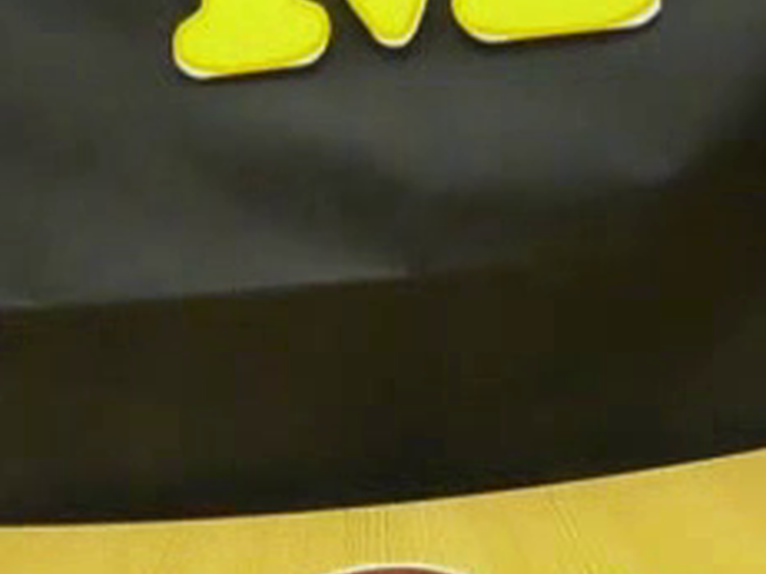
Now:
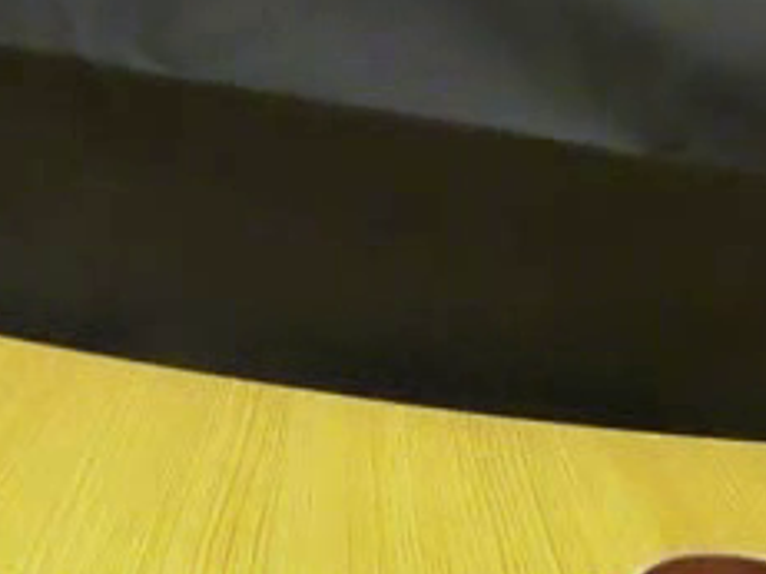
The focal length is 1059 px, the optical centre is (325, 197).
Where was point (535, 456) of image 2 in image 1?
[404, 530]
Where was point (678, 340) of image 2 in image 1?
[509, 411]
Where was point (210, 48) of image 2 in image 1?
[65, 275]
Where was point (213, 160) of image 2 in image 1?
[95, 359]
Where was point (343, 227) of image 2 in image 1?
[208, 386]
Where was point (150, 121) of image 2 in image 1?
[40, 339]
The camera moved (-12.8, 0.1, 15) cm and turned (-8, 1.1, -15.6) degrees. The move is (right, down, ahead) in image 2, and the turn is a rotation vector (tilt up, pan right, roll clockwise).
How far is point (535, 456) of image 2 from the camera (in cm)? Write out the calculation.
Same point in image 1: (404, 530)
Lens distortion: too large to triangulate
Depth by eye: about 53.0 cm
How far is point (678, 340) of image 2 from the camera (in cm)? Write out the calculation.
Same point in image 1: (509, 411)
Lens distortion: too large to triangulate
Depth by eye: about 58.9 cm
